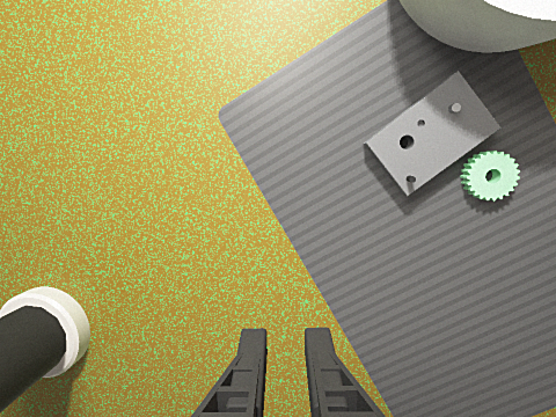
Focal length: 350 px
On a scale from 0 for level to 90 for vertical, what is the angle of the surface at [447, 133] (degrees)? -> 0
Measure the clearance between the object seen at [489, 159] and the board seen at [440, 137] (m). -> 0.009
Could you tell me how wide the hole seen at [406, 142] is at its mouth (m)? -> 0.011
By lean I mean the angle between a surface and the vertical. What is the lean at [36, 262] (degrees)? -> 90
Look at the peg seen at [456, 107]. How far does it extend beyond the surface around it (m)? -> 0.008
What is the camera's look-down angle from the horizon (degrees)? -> 79
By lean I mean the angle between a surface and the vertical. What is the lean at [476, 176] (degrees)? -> 90
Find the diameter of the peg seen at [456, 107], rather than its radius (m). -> 0.007
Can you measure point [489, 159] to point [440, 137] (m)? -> 0.044
